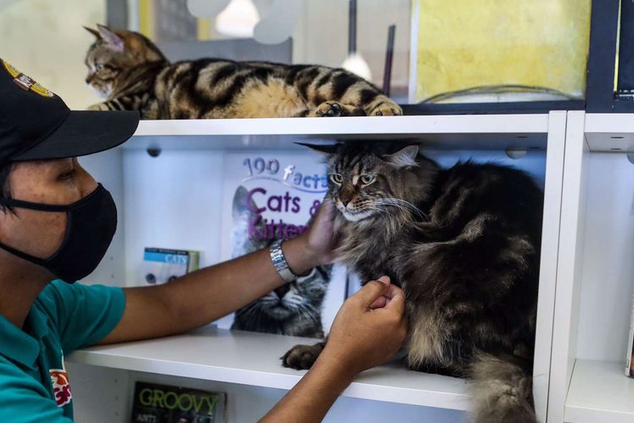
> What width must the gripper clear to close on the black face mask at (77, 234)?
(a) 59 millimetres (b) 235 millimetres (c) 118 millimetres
(c) 118 millimetres
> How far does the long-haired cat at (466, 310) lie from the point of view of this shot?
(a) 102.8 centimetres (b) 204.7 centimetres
(a) 102.8 centimetres
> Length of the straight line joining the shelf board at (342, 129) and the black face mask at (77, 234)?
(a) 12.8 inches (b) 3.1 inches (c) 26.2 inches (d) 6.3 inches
(a) 12.8 inches
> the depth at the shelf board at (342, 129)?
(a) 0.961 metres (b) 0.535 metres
(a) 0.961 metres
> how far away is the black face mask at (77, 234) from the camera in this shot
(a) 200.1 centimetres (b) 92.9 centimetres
(b) 92.9 centimetres
